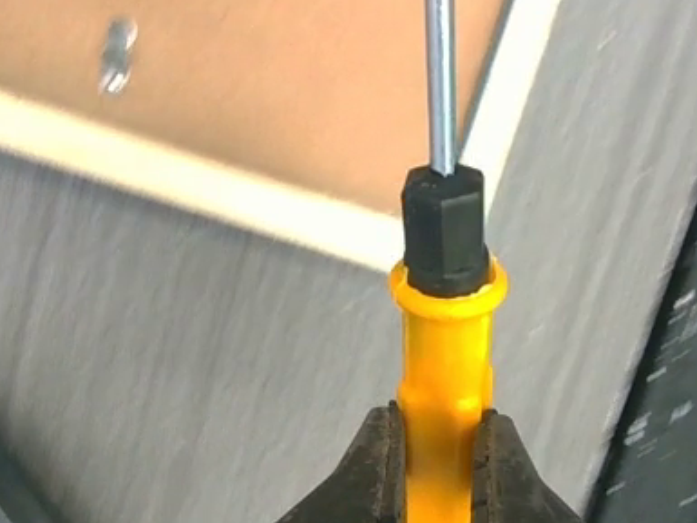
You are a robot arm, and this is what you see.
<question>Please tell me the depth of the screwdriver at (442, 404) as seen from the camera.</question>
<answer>~13.1cm</answer>
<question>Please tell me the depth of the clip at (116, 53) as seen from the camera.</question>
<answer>~26.9cm</answer>
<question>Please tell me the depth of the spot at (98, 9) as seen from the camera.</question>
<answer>~26.7cm</answer>
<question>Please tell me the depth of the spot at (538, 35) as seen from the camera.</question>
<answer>~27.5cm</answer>
